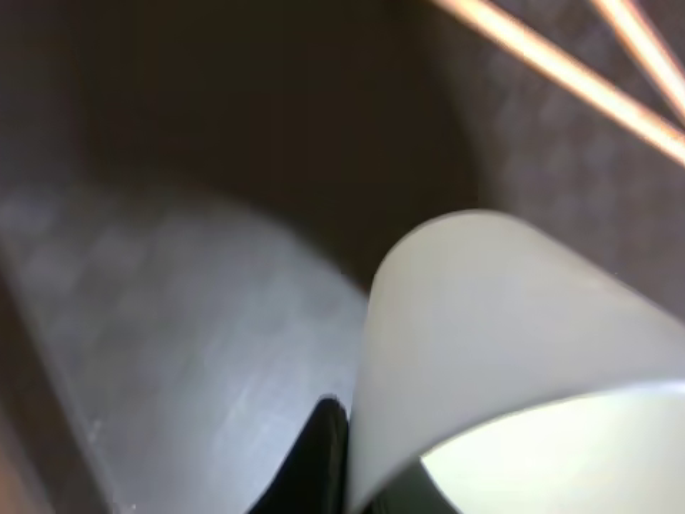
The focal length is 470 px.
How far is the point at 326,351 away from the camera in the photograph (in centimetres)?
15.7

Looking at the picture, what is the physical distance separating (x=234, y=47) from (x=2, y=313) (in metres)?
0.098

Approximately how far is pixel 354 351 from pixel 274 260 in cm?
4.3

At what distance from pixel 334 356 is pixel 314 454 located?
8.8 cm

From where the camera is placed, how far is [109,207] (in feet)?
0.425

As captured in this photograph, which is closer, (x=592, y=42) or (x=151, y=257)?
(x=151, y=257)

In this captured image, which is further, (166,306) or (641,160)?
(641,160)

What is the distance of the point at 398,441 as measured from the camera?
6.8 centimetres

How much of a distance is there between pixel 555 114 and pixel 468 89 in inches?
1.37

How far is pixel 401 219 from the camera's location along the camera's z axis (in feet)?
0.503

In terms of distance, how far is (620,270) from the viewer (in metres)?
0.183

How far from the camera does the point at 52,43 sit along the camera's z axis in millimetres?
117

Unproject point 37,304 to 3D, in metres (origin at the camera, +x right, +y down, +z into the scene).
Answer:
(-0.086, 0.014, 0.130)

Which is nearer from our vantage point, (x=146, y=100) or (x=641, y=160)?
(x=146, y=100)

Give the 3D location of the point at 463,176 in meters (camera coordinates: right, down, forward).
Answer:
(0.040, -0.027, 0.156)

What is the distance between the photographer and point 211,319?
144 mm

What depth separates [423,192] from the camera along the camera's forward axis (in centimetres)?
15.3

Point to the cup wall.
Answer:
(527,329)
